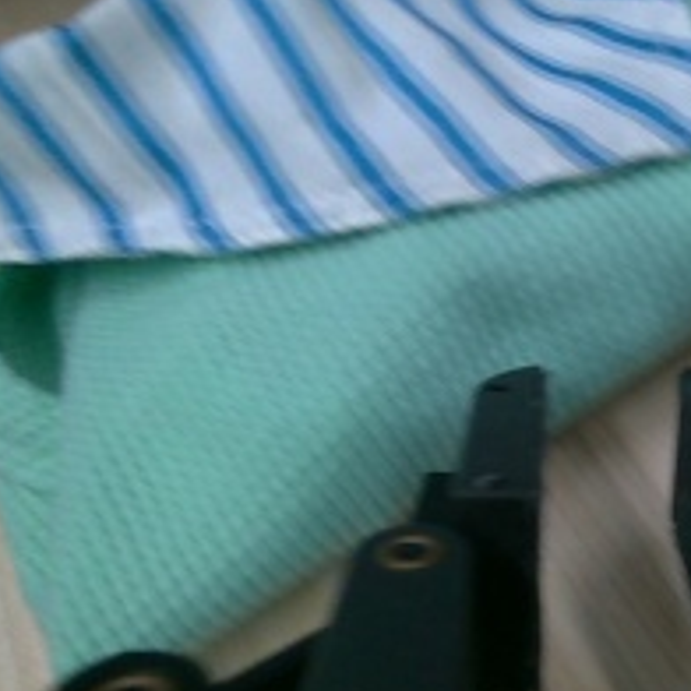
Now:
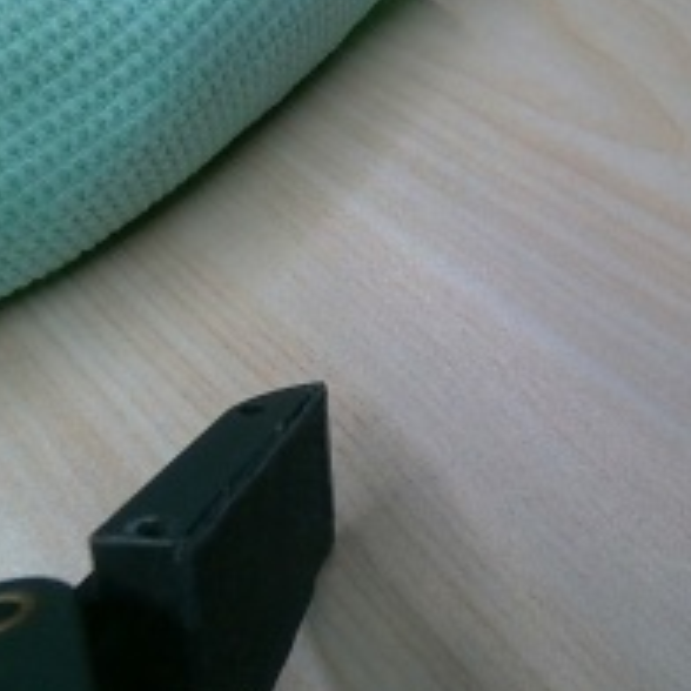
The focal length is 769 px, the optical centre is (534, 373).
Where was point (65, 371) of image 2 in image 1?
hidden
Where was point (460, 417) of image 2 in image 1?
out of view
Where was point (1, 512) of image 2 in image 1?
hidden
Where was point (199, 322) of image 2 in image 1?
[612, 488]
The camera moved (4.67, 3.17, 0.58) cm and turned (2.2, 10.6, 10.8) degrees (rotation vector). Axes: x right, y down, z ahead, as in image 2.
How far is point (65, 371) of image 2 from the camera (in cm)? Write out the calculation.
Same point in image 1: hidden, so can't triangulate
Estimated depth ≈ 11.8 cm
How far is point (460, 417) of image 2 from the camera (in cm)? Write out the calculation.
Same point in image 1: out of view, so can't triangulate
Estimated depth ≈ 11.4 cm
